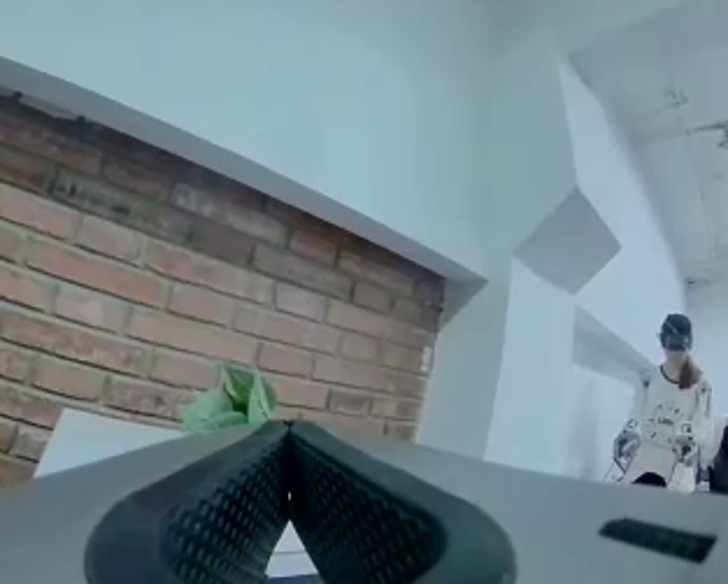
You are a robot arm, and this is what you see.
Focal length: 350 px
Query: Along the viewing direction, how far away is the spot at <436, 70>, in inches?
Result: Around 31.4 inches.
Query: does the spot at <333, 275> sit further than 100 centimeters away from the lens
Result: No.
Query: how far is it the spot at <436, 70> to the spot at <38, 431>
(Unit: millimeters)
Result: Around 1116 millimeters.
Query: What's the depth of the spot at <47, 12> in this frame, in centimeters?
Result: Around 26.7 centimeters.
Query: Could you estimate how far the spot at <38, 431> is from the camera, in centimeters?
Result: Around 37.5 centimeters.
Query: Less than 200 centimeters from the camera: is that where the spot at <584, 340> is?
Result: Yes.
